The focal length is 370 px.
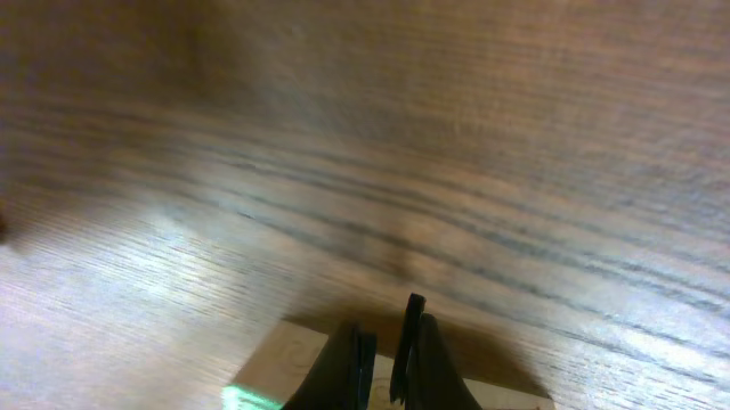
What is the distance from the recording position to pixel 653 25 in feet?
0.24

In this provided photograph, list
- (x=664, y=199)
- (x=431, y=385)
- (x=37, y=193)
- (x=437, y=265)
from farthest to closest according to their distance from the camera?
1. (x=37, y=193)
2. (x=437, y=265)
3. (x=664, y=199)
4. (x=431, y=385)

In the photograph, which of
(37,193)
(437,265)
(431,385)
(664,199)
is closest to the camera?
(431,385)

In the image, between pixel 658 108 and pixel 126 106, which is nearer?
pixel 658 108

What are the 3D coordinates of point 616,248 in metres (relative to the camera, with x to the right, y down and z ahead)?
(0.063, 0.011, 0.091)

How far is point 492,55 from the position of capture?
0.275ft

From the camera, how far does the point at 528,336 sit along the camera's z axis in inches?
4.14

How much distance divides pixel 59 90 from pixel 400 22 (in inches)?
4.55

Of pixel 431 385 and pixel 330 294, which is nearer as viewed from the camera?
pixel 431 385

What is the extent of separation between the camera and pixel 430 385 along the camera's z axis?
2.47 inches

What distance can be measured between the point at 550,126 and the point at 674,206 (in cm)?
3.4

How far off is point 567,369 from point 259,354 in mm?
91

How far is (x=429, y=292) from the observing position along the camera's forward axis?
0.11 meters

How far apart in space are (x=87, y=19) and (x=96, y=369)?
15.5cm

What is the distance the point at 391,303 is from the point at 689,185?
80mm

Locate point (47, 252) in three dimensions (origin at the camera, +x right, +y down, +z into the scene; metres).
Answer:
(-0.132, 0.020, 0.153)

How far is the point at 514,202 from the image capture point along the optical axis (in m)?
0.09

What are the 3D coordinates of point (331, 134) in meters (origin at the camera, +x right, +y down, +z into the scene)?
(-0.008, -0.019, 0.101)

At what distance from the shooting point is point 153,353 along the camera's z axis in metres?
0.16

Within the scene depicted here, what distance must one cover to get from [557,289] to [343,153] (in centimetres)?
6.8

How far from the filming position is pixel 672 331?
0.09m

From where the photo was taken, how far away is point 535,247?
0.10 metres

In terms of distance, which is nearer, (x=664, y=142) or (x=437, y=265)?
(x=664, y=142)
